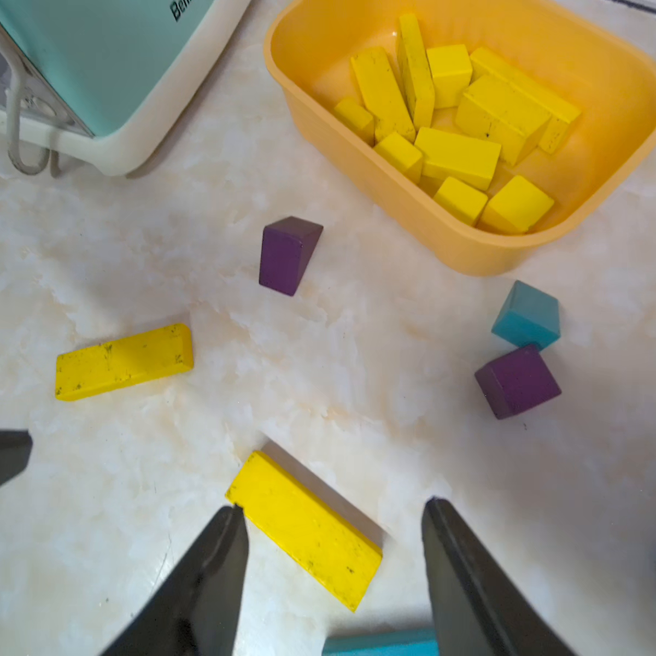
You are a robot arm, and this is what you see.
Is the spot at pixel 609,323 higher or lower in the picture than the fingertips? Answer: Higher.
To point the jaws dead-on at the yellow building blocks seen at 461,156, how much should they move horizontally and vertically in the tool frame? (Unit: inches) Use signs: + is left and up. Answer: (-3.6, 2.6)
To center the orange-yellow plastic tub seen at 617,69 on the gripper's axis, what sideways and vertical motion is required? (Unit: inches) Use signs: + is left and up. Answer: (-7.0, 4.5)
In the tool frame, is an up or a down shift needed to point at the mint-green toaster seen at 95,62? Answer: up
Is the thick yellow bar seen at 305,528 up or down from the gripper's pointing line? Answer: down
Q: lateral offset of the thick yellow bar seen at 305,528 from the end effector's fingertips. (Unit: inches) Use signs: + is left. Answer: 0.7
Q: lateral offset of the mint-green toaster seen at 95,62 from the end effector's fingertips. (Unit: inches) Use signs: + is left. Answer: 6.5
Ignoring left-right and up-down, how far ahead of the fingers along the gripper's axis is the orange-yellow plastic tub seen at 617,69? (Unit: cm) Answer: 21.1
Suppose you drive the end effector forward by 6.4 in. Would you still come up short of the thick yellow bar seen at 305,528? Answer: No.
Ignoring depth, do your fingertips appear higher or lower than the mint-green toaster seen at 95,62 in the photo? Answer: Lower.
